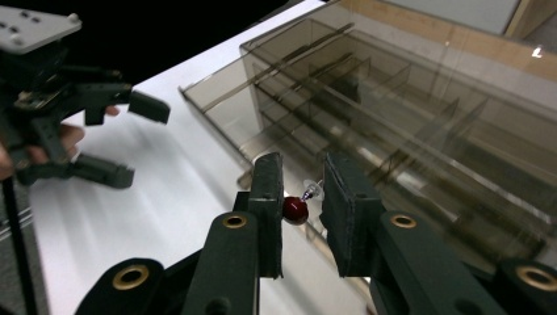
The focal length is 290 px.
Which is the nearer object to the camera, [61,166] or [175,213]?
[61,166]

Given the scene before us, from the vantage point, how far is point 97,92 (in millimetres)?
267

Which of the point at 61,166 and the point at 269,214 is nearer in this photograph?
the point at 269,214

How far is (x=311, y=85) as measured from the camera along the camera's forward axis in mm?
197

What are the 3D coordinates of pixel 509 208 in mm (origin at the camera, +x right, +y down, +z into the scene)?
(98, 22, 120)

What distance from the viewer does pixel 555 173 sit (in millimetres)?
184

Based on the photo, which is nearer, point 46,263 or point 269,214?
point 269,214

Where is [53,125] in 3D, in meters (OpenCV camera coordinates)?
(-0.177, -0.025, 0.223)

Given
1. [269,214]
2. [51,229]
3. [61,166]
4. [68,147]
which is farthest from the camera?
[51,229]

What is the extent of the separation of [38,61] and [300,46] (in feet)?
0.697

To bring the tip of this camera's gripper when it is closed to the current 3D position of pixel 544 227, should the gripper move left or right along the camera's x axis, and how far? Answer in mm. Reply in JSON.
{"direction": "right", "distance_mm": 96}

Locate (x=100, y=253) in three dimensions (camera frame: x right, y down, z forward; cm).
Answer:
(-15.7, 8.6, 25.1)

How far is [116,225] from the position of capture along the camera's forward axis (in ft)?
0.879

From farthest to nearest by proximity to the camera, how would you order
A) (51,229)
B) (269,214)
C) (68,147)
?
(51,229) → (68,147) → (269,214)

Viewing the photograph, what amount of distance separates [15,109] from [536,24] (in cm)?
184.4

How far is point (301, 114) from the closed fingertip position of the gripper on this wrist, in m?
0.121

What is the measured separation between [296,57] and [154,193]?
19.3 centimetres

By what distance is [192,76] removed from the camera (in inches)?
16.23

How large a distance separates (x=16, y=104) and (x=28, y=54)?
3.9cm

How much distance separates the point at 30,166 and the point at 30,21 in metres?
0.109

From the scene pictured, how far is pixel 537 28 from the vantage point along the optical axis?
53.48 inches

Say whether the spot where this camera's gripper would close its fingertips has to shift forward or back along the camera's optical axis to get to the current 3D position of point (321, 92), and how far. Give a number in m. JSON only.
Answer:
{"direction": "forward", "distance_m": 0.081}

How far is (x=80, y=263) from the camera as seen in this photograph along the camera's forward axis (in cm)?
24.7

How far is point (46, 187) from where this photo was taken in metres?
0.312

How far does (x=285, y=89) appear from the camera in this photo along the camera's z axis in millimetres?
225

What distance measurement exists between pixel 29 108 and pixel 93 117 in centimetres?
6.6

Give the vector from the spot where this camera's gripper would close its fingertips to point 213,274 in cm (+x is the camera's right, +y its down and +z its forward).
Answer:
(-1.9, 1.2, -6.8)
